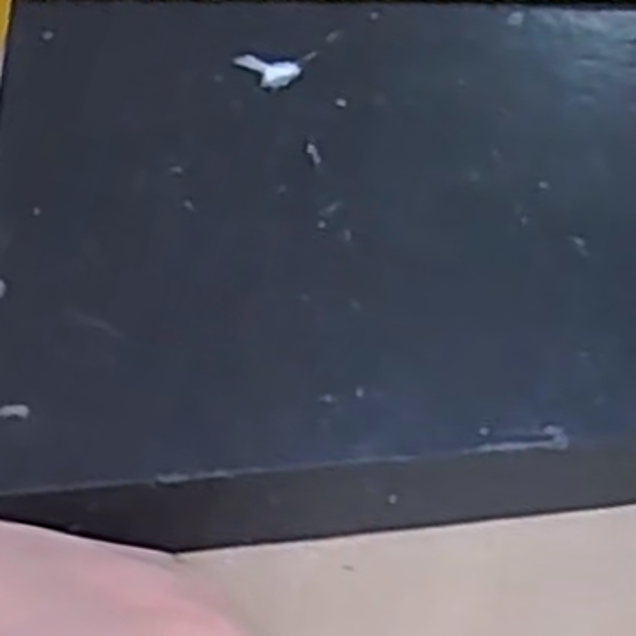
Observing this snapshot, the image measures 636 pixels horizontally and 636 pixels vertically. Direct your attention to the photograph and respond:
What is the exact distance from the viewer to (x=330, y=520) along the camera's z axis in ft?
0.806

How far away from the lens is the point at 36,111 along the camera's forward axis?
0.284 meters

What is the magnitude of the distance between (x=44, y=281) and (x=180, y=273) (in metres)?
0.027

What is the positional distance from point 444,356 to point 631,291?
0.131ft

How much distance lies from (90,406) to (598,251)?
105 millimetres

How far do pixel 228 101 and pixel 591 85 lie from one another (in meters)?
0.082

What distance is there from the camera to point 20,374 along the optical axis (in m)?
0.246

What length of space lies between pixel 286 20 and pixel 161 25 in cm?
3.0

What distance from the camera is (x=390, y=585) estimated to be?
0.802 ft

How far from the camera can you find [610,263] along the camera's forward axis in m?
0.252

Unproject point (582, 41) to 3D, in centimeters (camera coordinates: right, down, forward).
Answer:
(6.1, -6.4, 28.7)

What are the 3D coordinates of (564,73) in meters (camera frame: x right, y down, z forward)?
(0.056, -0.055, 0.281)

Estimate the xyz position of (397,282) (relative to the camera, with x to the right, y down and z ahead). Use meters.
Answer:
(0.016, -0.007, 0.254)

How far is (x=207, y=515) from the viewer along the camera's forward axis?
24.2 centimetres

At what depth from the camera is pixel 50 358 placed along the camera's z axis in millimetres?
248

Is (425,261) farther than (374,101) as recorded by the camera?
No

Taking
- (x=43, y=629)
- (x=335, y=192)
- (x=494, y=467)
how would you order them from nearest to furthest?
(x=43, y=629)
(x=494, y=467)
(x=335, y=192)

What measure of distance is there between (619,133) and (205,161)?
90 mm

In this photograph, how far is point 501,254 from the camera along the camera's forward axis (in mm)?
256

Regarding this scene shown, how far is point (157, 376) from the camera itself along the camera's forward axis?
0.246 metres

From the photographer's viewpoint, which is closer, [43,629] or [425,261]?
[43,629]

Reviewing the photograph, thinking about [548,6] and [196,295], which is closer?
[196,295]

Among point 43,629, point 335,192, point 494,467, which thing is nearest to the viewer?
point 43,629
